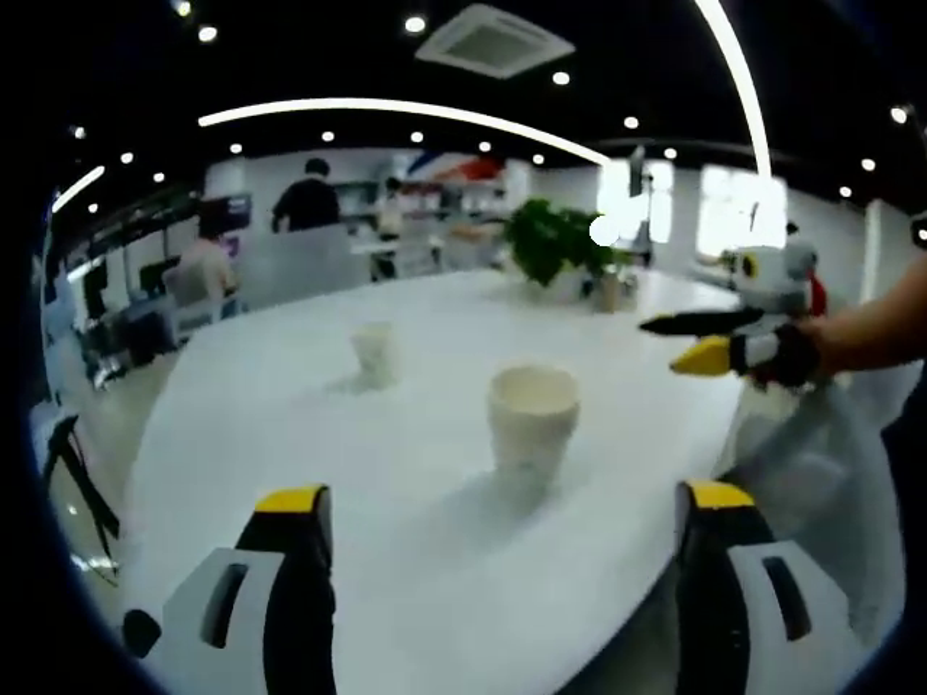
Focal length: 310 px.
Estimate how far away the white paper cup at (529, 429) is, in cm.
23.2
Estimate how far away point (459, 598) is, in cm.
16.9
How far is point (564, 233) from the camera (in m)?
0.751
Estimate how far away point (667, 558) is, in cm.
18.6
